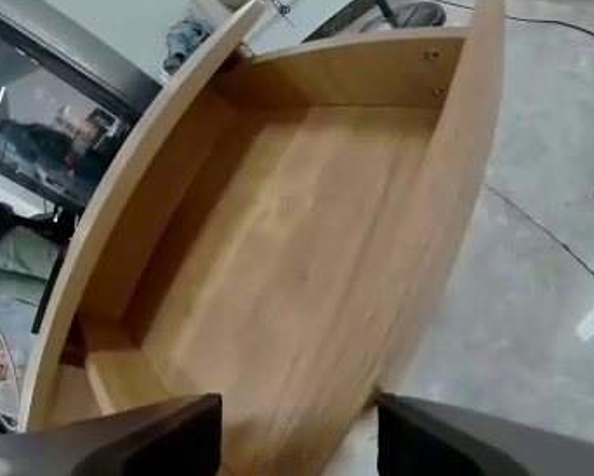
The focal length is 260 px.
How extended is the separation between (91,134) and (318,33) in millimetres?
1177

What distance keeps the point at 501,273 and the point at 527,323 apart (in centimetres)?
9.2

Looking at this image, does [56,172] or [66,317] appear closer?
[66,317]

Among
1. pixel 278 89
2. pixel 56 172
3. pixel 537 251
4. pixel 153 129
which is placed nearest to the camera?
pixel 153 129

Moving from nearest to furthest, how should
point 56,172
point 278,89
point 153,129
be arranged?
point 153,129
point 278,89
point 56,172

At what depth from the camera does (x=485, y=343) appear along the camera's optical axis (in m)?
0.34

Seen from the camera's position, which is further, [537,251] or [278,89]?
[537,251]

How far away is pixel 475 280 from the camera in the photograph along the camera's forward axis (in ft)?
1.30

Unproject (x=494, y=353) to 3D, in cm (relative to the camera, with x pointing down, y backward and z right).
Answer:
(17.1, -32.7, 30.7)

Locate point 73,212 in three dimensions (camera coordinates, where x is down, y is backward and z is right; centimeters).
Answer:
(-9.1, -64.8, -66.0)

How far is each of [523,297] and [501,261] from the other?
7.2cm

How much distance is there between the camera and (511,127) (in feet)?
1.50

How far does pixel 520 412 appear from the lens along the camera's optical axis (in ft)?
0.86

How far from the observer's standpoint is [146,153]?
14.9 centimetres

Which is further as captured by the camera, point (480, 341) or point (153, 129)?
point (480, 341)

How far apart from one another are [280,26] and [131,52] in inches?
30.34

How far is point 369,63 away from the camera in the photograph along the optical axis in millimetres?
148

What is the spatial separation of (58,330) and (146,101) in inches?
27.67

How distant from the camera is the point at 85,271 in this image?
145 millimetres

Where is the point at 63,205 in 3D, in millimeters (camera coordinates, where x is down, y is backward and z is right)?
(-112, -628, -684)

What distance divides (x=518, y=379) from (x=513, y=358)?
0.107 ft

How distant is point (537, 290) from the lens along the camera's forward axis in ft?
1.07

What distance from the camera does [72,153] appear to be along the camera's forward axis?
598mm
